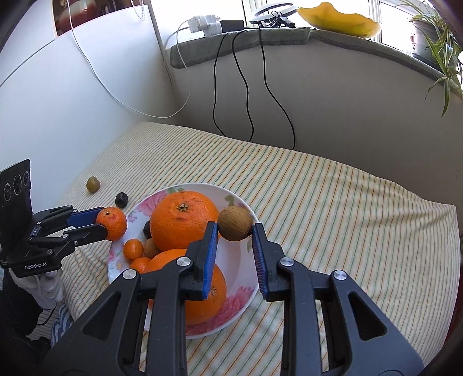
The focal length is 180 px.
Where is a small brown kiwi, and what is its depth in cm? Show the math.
Position in the image: (235, 223)
Edge pixels: (217, 223), (253, 223)
Size in pixels = 253 - 217 = 36 px
True size ≈ 2.4 cm
Depth = focal length · true size / size in pixels = 180 · 2.4 / 36 = 12.0 cm
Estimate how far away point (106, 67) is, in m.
0.320
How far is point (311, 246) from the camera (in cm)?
17.1
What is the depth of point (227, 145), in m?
0.313
